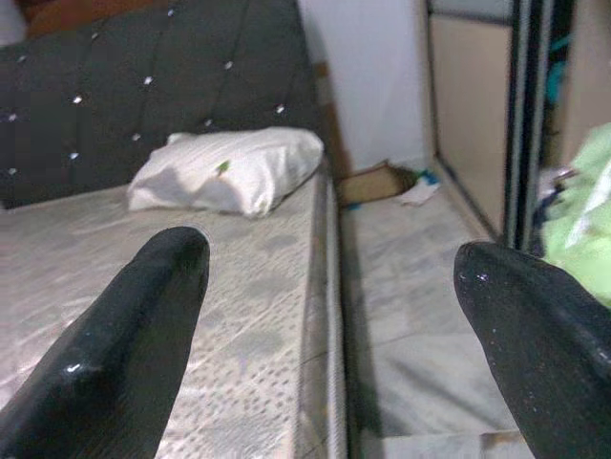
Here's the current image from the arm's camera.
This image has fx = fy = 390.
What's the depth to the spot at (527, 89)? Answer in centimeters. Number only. 86.8
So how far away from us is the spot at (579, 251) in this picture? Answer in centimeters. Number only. 68.0
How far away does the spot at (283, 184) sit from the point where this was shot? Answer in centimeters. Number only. 104.4
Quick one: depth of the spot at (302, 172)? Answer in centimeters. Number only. 112.0
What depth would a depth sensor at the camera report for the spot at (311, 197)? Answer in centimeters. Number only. 104.4
